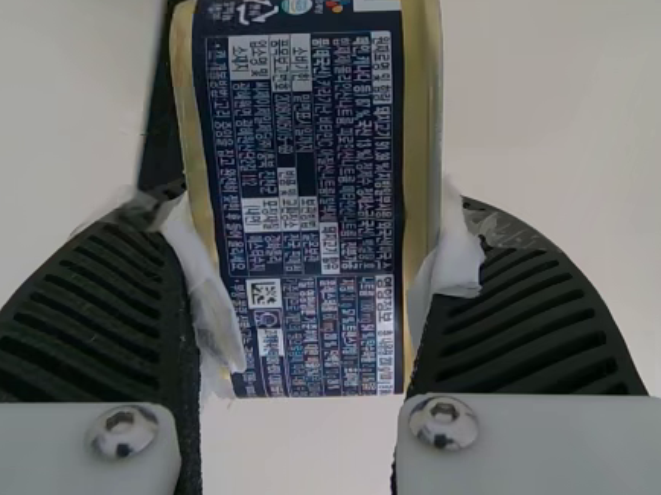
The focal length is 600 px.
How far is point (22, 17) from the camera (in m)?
0.202
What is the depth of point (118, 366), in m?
0.078
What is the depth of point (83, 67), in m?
0.211
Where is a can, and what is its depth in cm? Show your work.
Position in the image: (309, 148)
Edges: (191, 201), (440, 180)
Size in pixels = √((440 - 191)² + (201 - 180)²) = 250 px
True size ≈ 4.4 cm
Distance from the camera = focal length · true size / size in pixels = 600 · 4.4 / 250 = 10.6 cm
